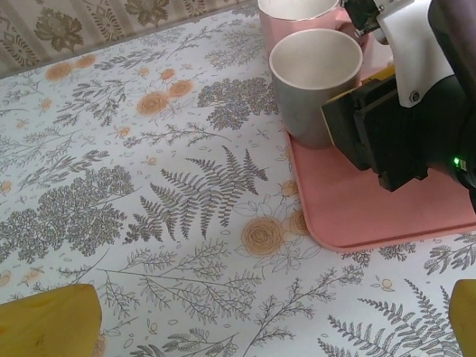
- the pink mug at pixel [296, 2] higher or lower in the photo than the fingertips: Higher.
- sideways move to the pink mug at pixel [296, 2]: 2.8 cm right.
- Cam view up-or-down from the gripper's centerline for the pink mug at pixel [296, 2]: Up.
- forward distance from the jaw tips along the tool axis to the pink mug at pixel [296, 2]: 33.9 cm.
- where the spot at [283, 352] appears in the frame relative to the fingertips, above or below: Below.
